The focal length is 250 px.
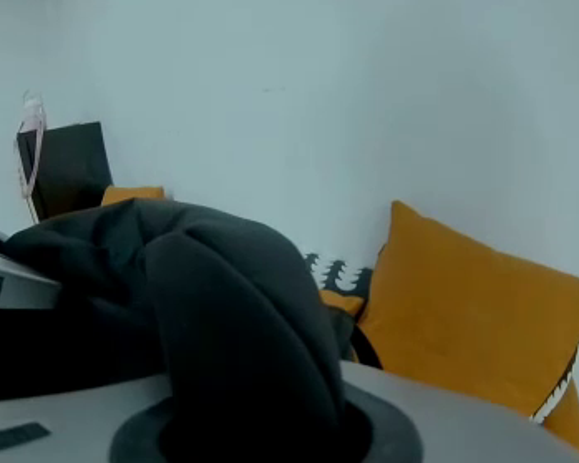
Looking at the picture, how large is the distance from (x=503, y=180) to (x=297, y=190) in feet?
1.28

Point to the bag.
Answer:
(107, 289)

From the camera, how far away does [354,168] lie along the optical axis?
46.1cm

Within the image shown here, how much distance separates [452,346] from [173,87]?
85.3 cm

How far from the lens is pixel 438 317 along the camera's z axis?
319 millimetres

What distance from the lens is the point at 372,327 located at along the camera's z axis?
1.256 ft

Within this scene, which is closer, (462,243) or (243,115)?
(462,243)

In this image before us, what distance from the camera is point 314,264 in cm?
54.9

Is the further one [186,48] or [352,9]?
[186,48]

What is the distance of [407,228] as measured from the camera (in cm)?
38.2

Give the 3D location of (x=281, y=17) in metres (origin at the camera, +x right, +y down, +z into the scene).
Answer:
(-0.012, -0.420, 0.401)

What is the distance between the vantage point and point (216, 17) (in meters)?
0.46

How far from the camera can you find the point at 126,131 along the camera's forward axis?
0.81 metres

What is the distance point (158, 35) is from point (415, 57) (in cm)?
69.2

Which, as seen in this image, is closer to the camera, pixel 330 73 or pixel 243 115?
pixel 330 73

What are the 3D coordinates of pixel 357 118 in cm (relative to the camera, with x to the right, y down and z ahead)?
(12.4, -20.2, 42.1)

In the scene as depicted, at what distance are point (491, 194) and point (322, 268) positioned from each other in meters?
0.35

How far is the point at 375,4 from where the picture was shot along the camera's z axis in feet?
1.05
